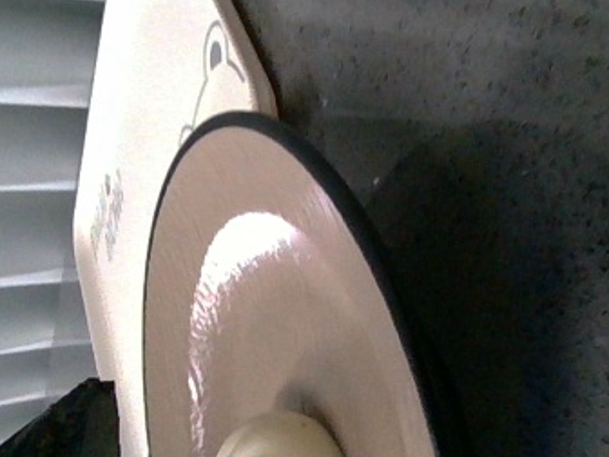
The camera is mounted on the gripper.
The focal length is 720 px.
forward gripper travel left to the plate near (270, 312): 135 mm
the plate near (270, 312) L/R of the gripper: Left
